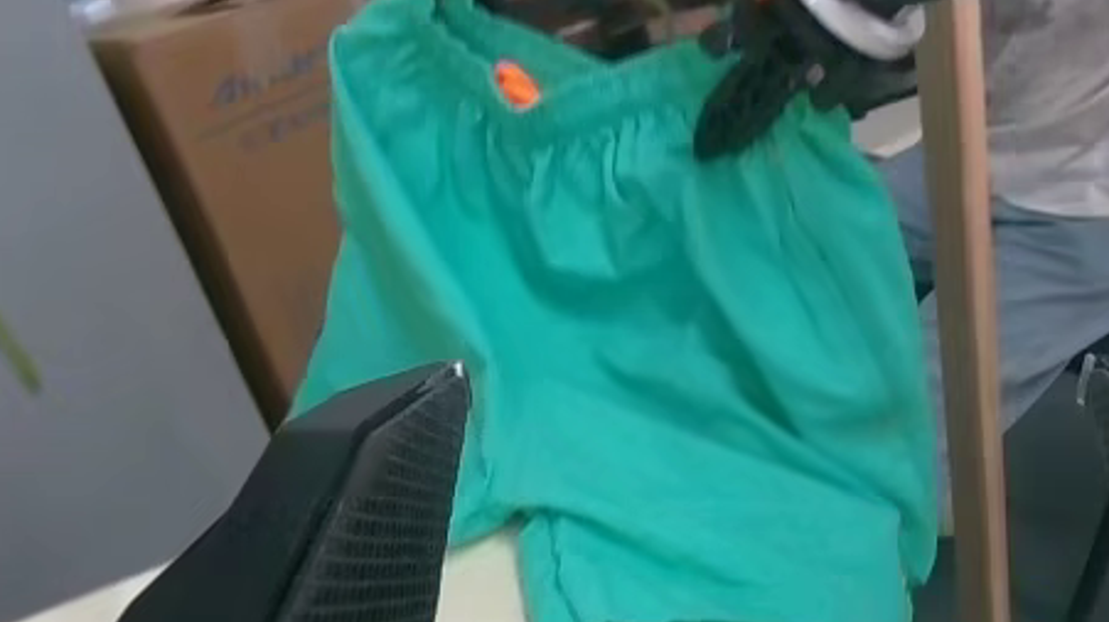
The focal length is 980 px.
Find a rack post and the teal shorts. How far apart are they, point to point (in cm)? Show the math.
Rack post: pixel (967, 325), depth ≈ 68.9 cm
Teal shorts: pixel (630, 325), depth ≈ 45.9 cm
Gap in the image plane ≈ 22.1 cm
Depth gap = 68.9 − 45.9 = 23.0 cm
Total distance = √(gap in the image plane² + depth gap²) = √(22.1² + 23.0²) = 31.9 cm
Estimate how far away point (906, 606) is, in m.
0.397
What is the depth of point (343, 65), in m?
0.453
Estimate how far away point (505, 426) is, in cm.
44.9
